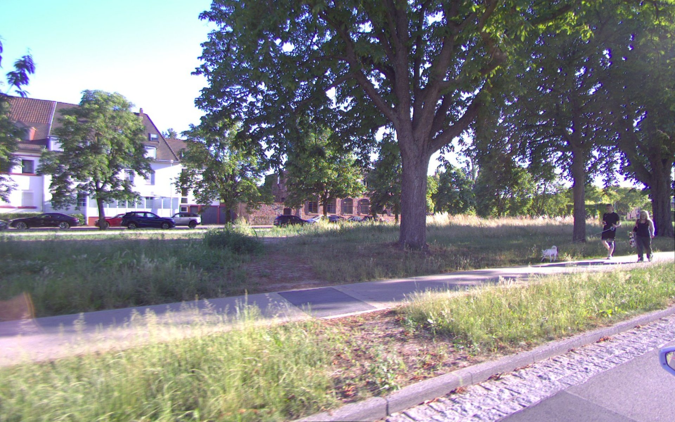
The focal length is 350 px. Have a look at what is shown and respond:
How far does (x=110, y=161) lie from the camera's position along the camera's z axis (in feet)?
85.9

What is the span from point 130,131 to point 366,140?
24093 millimetres

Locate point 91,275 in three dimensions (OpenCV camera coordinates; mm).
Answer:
(-4331, 1034, 6045)

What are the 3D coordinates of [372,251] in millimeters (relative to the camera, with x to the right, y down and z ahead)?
(899, 1001, 9454)

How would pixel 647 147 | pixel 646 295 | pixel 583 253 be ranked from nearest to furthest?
1. pixel 646 295
2. pixel 583 253
3. pixel 647 147

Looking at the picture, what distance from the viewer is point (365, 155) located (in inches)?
570

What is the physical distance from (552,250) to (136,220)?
1265 inches

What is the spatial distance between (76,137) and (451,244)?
27.4 meters

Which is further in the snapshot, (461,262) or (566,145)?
(566,145)

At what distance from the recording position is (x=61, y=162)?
2490 centimetres

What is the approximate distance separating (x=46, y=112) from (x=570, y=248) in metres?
52.0

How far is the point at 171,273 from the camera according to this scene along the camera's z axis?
590 centimetres

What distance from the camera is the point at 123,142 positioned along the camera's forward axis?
86.5ft

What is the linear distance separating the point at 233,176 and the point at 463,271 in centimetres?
3228

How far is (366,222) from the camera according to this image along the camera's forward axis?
2171 cm

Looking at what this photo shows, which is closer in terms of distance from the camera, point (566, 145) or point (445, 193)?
point (566, 145)

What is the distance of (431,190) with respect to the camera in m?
48.6

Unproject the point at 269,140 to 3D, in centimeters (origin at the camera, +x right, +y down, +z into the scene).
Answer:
(-196, -196, 959)

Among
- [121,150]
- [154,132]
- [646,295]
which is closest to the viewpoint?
[646,295]

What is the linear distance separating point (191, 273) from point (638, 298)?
7.73 meters

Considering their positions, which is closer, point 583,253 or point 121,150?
point 583,253

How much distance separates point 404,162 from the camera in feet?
34.0

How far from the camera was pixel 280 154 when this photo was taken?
944cm
